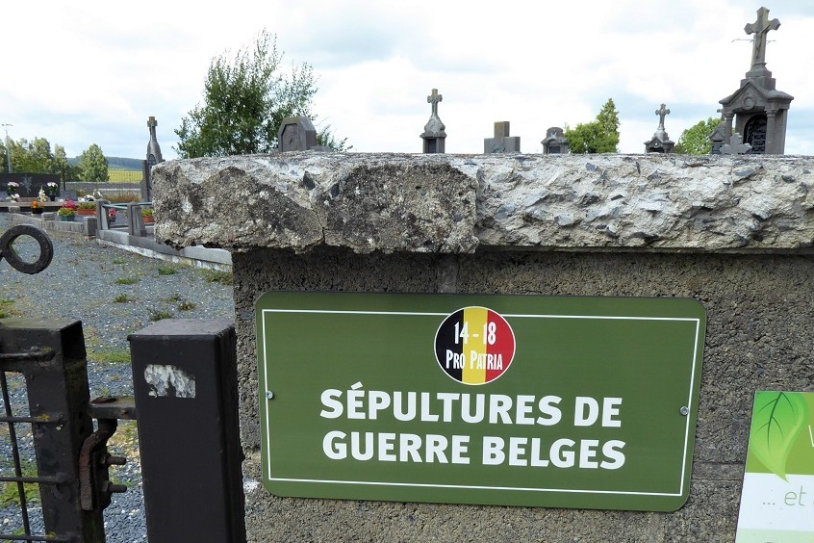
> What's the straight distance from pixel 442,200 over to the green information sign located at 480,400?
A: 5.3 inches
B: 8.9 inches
B
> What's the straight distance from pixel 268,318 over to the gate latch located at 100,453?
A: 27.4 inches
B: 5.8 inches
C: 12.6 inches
C
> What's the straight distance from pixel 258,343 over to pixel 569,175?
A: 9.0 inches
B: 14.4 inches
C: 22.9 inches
B
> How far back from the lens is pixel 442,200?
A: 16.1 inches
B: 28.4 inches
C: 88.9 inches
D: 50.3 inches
B
